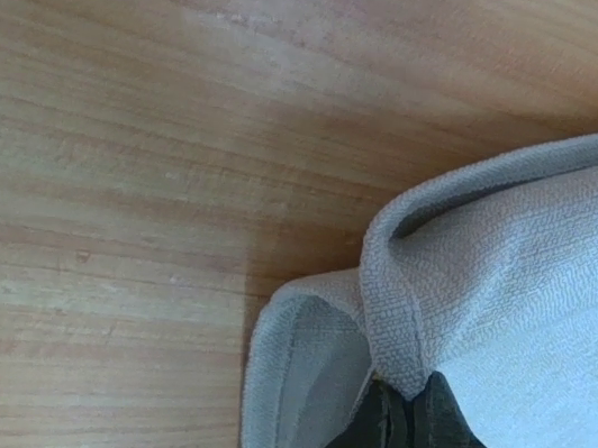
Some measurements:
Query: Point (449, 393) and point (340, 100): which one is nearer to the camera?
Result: Point (449, 393)
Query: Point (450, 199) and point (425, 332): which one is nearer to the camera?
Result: Point (425, 332)
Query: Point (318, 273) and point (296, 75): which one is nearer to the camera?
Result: Point (296, 75)
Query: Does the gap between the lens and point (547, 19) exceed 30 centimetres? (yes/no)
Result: No
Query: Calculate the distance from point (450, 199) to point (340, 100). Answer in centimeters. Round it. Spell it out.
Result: Three centimetres
